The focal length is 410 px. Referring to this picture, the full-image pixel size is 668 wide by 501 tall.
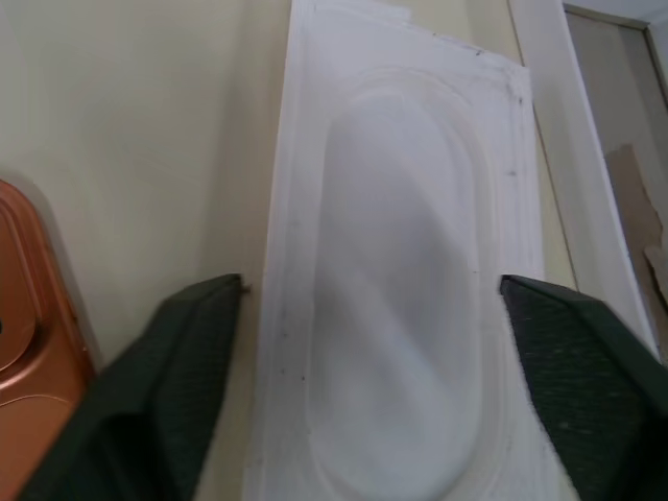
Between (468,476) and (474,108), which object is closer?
(468,476)

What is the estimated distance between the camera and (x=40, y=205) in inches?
3.66

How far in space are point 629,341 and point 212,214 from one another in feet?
0.300

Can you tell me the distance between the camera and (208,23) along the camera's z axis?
0.118 m

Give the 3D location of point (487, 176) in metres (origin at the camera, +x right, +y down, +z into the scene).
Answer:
(0.050, -0.024, 0.134)

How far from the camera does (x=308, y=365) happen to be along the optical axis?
0.319ft

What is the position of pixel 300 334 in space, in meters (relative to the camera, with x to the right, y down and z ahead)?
(-0.008, 0.019, 0.096)

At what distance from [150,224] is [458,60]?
11.2 cm

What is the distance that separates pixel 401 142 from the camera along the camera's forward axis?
0.409 ft

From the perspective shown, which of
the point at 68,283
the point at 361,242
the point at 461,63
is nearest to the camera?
the point at 68,283

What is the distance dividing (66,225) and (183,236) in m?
0.026

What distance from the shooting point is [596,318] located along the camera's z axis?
7.0cm

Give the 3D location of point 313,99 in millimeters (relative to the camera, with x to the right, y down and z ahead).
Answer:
(-6, -42, 113)

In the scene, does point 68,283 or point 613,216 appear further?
point 613,216

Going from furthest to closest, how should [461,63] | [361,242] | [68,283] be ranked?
[461,63] > [361,242] > [68,283]

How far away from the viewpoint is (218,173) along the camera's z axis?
0.355ft

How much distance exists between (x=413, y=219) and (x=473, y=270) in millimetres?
25

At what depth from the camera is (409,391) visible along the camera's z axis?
0.110 m

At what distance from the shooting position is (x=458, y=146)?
0.133 m

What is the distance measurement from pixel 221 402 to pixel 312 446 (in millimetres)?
26

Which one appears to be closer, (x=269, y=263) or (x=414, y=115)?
(x=269, y=263)

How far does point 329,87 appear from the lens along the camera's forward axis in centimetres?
11.6

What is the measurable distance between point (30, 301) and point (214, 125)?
2.37 inches
